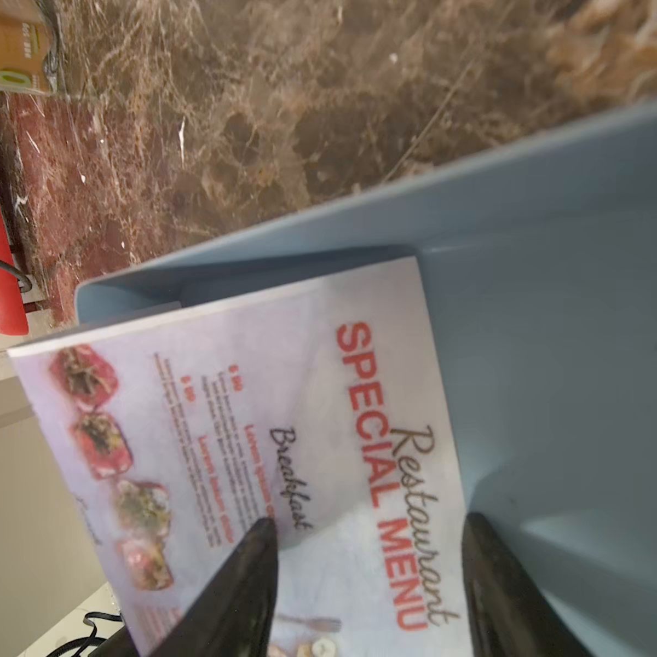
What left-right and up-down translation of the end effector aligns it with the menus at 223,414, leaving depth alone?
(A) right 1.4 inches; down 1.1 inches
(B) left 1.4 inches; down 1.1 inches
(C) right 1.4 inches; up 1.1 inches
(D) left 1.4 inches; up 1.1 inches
(D)
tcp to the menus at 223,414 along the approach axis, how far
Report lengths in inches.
0.4 inches
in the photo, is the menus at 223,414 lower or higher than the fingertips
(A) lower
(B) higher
(B)
